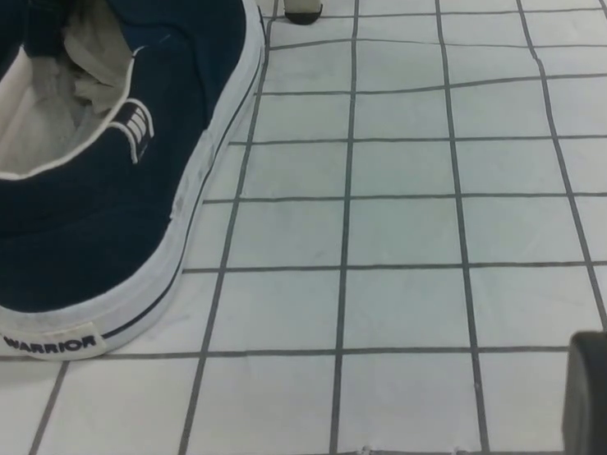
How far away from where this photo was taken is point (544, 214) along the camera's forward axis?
0.339 m

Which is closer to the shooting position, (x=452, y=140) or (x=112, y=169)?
(x=112, y=169)

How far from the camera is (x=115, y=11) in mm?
321

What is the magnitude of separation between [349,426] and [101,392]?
0.322ft

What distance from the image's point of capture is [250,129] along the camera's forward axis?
0.413 meters

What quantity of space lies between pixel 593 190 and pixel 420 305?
4.35 inches

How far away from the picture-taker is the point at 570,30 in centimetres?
45.4

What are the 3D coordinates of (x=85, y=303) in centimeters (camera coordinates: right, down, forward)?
(-8.2, 2.9, 29.4)

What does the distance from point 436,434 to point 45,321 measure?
0.500 feet

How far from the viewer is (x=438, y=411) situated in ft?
0.897

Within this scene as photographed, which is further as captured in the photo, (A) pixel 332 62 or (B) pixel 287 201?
(A) pixel 332 62

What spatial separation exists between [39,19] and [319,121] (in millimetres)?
145

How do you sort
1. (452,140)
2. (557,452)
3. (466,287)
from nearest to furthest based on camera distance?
(557,452) < (466,287) < (452,140)

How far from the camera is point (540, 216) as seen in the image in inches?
13.33

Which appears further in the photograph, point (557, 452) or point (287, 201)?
point (287, 201)

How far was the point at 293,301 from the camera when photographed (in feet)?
1.052

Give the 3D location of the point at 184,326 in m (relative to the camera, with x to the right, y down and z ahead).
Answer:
(-0.049, 0.041, 0.318)

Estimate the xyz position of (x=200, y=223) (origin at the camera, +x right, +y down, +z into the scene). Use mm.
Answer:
(-49, -2, 362)

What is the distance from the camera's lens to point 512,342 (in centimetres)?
29.0

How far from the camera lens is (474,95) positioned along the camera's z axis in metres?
0.414

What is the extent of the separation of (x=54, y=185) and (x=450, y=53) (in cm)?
26.5

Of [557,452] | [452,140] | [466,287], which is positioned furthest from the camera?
[452,140]

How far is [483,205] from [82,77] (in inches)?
8.10
